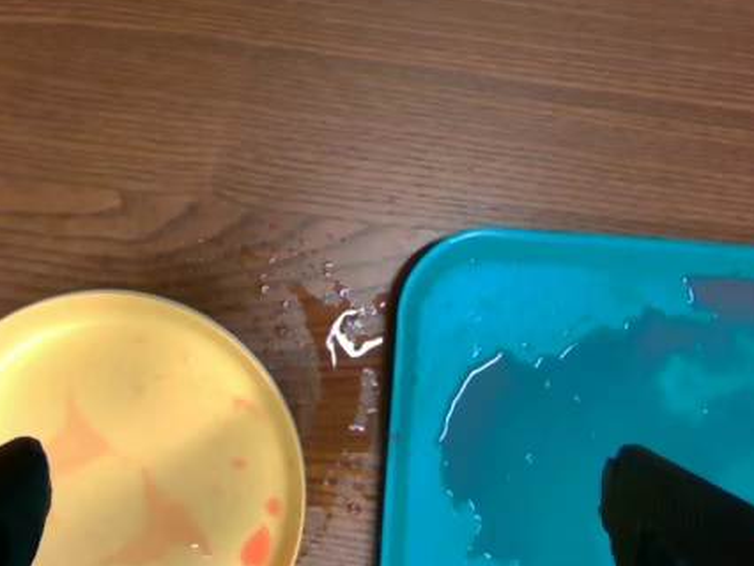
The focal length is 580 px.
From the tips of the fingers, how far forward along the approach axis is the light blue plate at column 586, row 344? Roughly 188 millimeters.
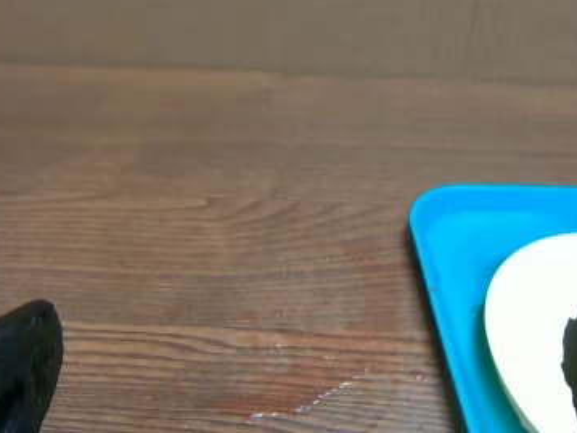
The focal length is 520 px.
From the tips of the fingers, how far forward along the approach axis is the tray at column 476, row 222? Roughly 248 millimeters.
